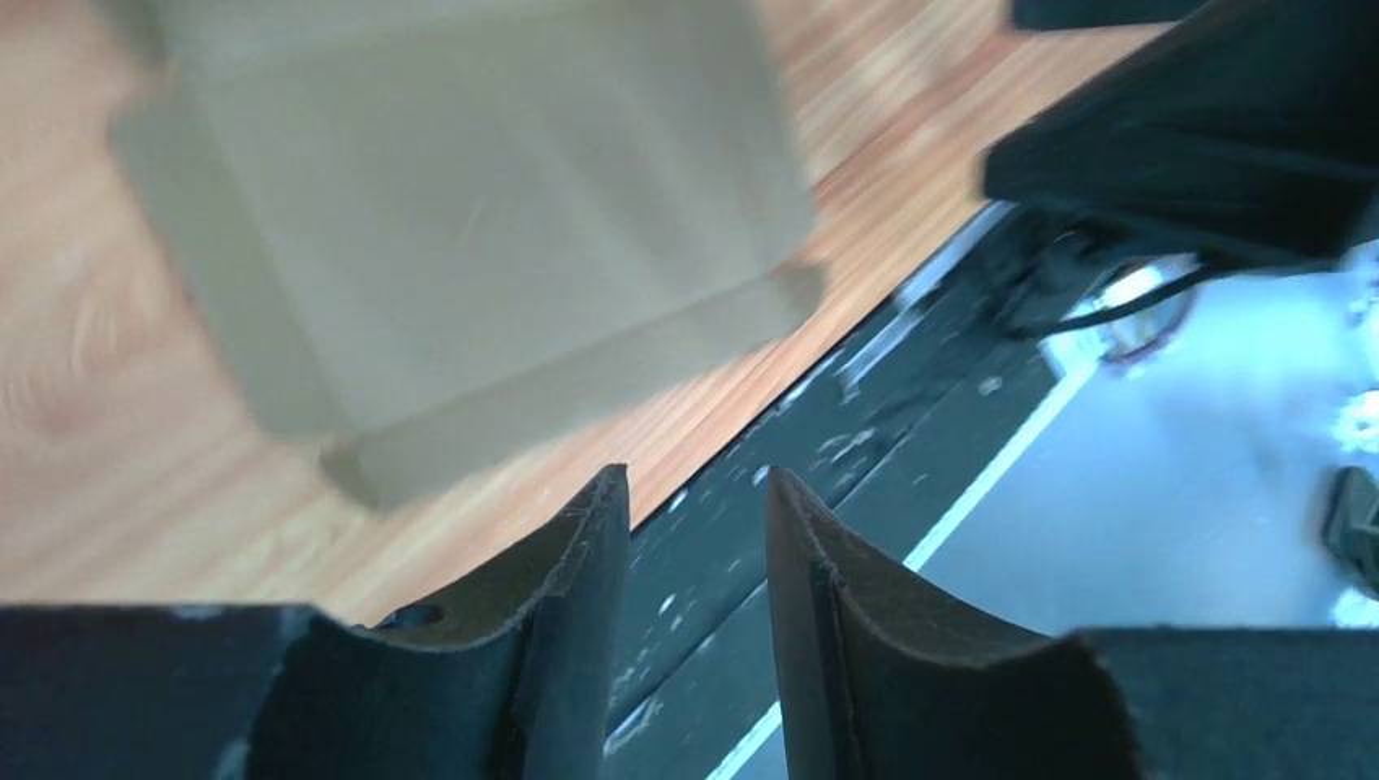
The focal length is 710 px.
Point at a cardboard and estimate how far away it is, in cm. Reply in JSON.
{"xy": [474, 228], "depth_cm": 27.0}
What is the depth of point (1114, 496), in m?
0.455
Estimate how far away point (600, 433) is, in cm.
30.0
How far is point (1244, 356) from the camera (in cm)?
51.0
